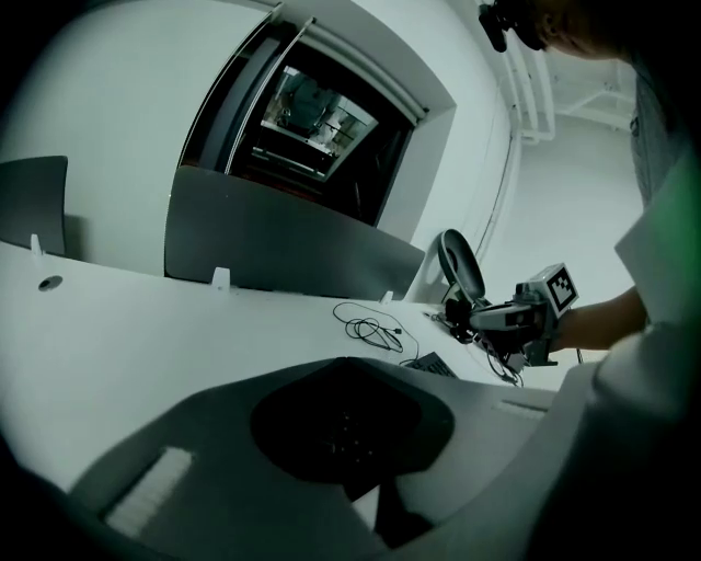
Pick the nearer of the spot at column 416, row 191 and the keyboard at pixel column 429, row 365. Answer in a sentence.
The keyboard at pixel column 429, row 365 sits closer.
What is the depth value of the spot at column 239, row 238? Tell me briefly.
Close to 0.310 meters.
What's the range from the camera to the spot at column 332, row 126? Tell me briefly.
Roughly 2.828 meters.
Find the distance between the spot at column 376, row 237 and the camera. Tell me briefly.
About 0.485 meters from the camera.
distance camera the spot at column 431, row 288
Tell me briefly.
Approximately 1.007 meters.
I wonder if the spot at column 367, row 255 is further away from the camera than the spot at column 466, row 232.
No
Please estimate how far the keyboard at pixel column 429, row 365 lies from the spot at column 367, row 255. Answer in a sentence.
That's roughly 0.341 meters.
